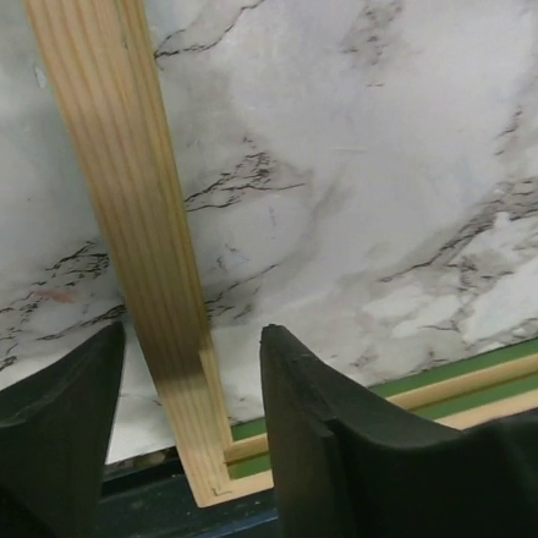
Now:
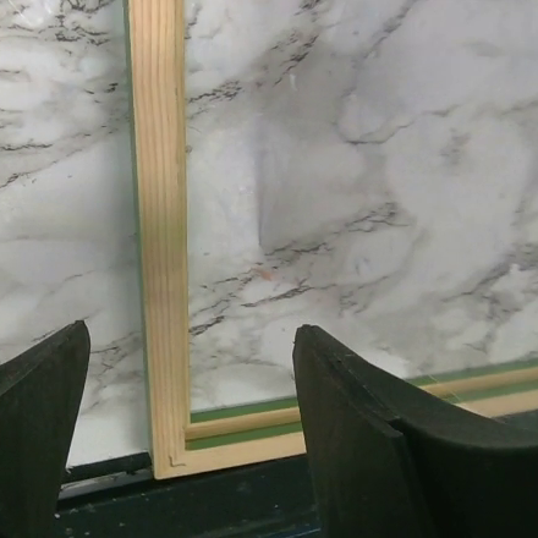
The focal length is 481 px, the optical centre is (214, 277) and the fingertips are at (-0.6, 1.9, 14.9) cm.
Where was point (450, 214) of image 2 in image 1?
[377, 154]
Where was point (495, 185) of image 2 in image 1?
[462, 91]
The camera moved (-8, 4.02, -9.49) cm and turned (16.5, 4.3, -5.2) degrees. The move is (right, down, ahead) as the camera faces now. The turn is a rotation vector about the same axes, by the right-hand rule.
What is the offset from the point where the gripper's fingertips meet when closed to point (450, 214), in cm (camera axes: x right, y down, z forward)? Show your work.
Same point in image 1: (377, 154)
Lens distortion: small
Without the rotation = (377, 154) rotated by (-16.5, -4.3, 5.2) degrees = (338, 309)
Parallax in x = 338 − 450 = -112 px
Pixels from centre = 338 − 214 = 124 px
Depth = (focal length × move right − pixels from centre × move ahead) / parallax = (481 × (-8) − 124 × (-9.49)) / (-112) = (-3848 − (-1176.76)) / (-112) = -2671.24 / (-112) = 23.9 cm
Right of the camera = (x − centre x) × depth / focal length = (450 − 214) × 23.9 / 481 = 11.7 cm
Down from the camera = (y − centre y) × depth / focal length = (214 − 277) × 23.9 / 481 = -3.1 cm
From the fingertips = (right, down, depth) − fingertips = (11.7, -3.1, 23.9) − (-0.6, 1.9, 14.9) = (12.3, -5.0, 9.0) cm
Between the fingers? no
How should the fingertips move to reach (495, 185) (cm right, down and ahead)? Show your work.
Same point in image 1: (462, 91)
Lens distortion: small
Without the rotation = (462, 91) rotated by (-16.5, -4.3, 5.2) degrees = (414, 261)
Parallax in x = 414 − 495 = -81 px
Pixels from centre = 414 − 214 = 200 px
Depth = (focal length × move right − pixels from centre × move ahead) / parallax = (481 × (-8) − 200 × (-9.49)) / (-81) = (-3848 − (-1898)) / (-81) = -1950 / (-81) = 24.1 cm
Right of the camera ≈ 14.3 cm
Down from the camera ≈ -4.7 cm
From the fingertips = (right, down, depth) − fingertips = (14.3, -4.7, 24.1) − (-0.6, 1.9, 14.9) = (14.9, -6.6, 9.2) cm
Between the fingers? no
